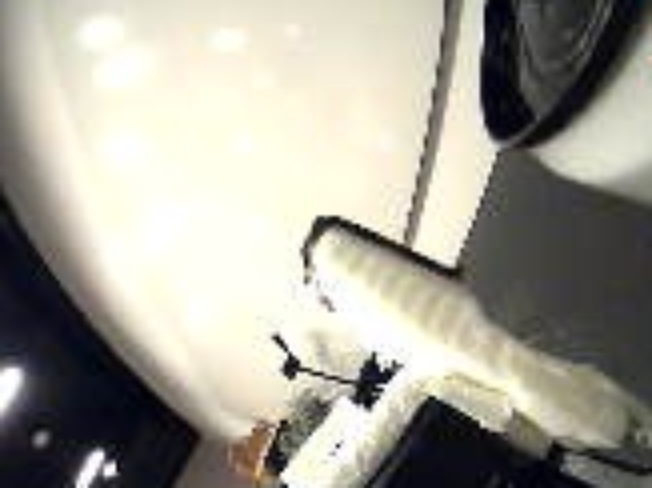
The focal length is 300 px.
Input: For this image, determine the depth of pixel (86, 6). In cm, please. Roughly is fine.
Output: Pixel (86, 6) sits about 64 centimetres away.
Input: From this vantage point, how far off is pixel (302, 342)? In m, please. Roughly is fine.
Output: 1.42 metres.
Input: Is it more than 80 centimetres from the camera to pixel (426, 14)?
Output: no
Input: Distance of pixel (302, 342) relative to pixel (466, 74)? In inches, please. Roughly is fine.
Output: About 49 inches apart.
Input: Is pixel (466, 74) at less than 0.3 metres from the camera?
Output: no
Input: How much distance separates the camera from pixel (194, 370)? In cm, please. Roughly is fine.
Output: It's 236 centimetres away.
